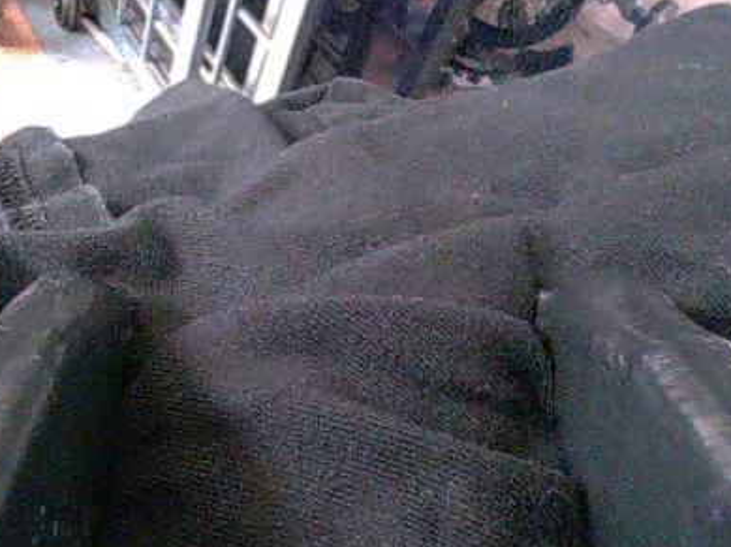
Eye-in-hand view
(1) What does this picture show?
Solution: It shows a close-up of rumpled dark fabric between the two fingers of a gripper.
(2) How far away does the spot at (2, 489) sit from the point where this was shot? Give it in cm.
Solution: ~5.9cm
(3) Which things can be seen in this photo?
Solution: A dark cloth, two dark gripper fingers, a white barred frame and some dark objects in the background.
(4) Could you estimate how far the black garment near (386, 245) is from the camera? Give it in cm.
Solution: ~12.0cm
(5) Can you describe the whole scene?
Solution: A wrinkled dark cloth fills most of the view, with a dark gripper finger on the left and another on the right. Behind it, at the top, there is a white frame with bars, a bright pale area and a clutter of dark objects.
